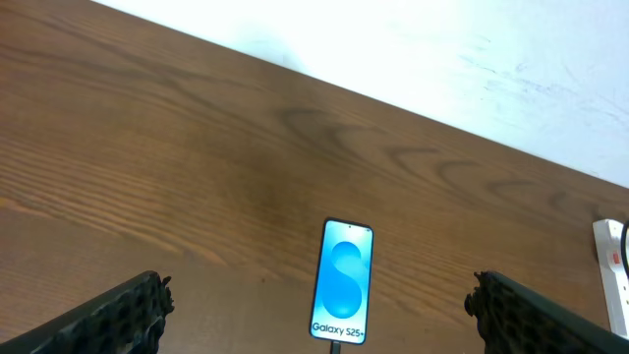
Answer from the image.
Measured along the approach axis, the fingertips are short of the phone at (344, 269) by 27.2 cm.
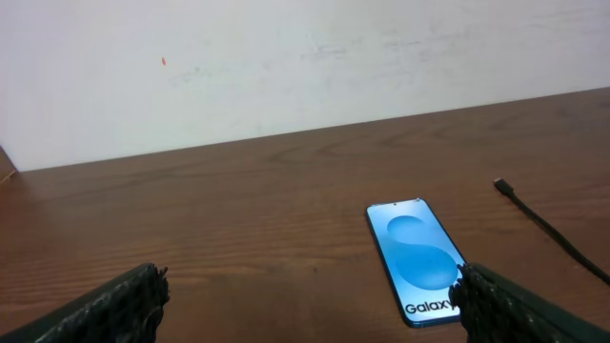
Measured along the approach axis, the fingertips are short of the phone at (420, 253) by 17.1 cm.
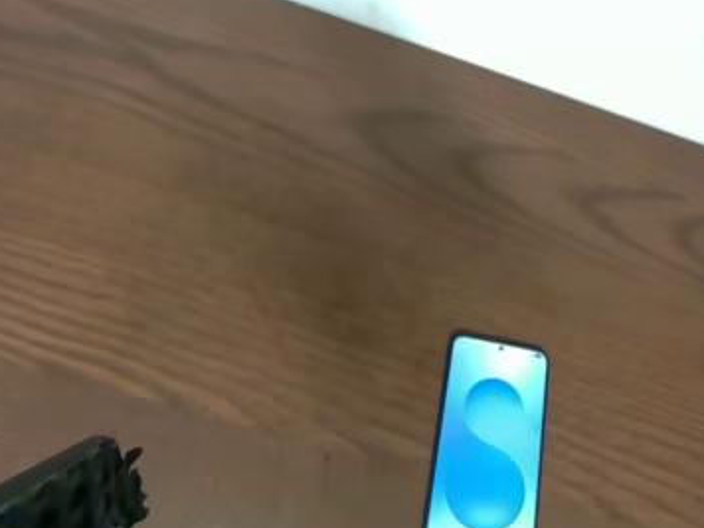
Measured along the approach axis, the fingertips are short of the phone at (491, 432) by 27.3 cm.
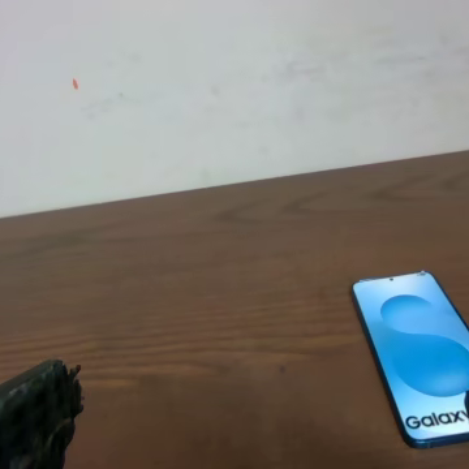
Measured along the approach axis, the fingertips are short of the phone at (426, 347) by 17.1 cm.
